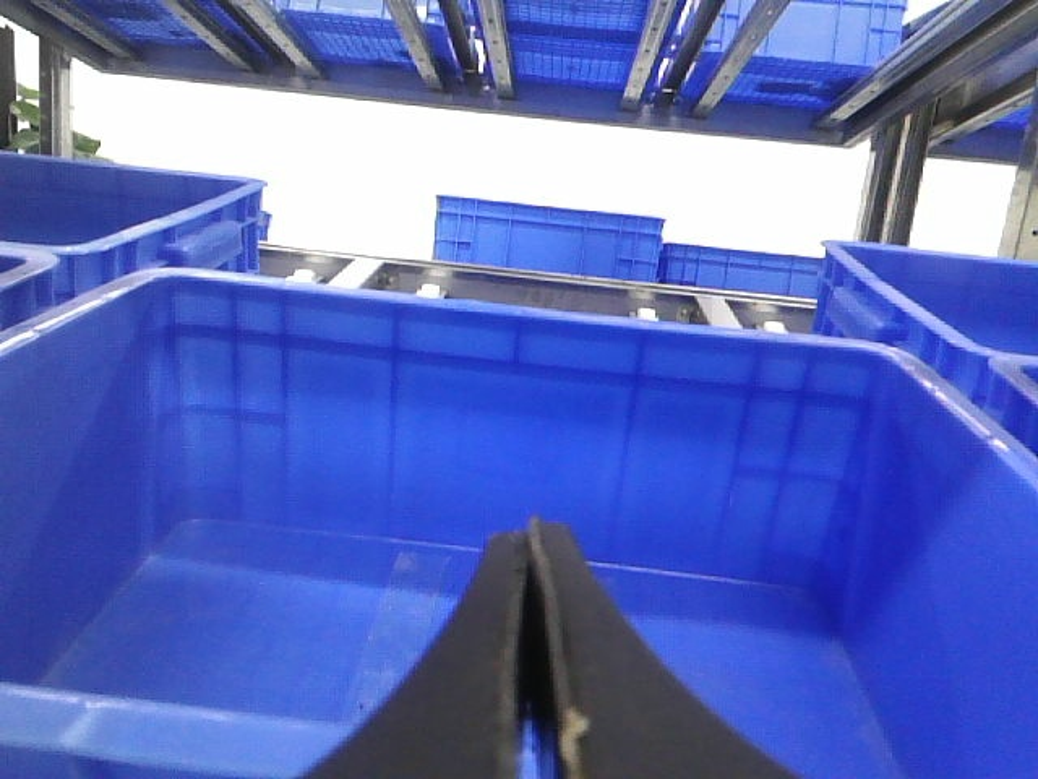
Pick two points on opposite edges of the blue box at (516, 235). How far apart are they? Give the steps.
True size ≈ 42.2 cm
Endpoints: (437, 227), (659, 250)
Apparent size = √((659 - 437)² + (250 - 227)²) = 223 px
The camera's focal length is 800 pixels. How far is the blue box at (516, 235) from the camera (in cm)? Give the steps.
Distance = focal length × true size / apparent size = 800 × 42.2 / 223 = 151.4 cm
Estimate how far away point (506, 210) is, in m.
1.503
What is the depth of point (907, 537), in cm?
39.6
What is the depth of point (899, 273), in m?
0.753
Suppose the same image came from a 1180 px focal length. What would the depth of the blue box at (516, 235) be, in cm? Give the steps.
Distance = focal length × true size / apparent size = 1180 × 42.2 / 223 = 223.3 cm
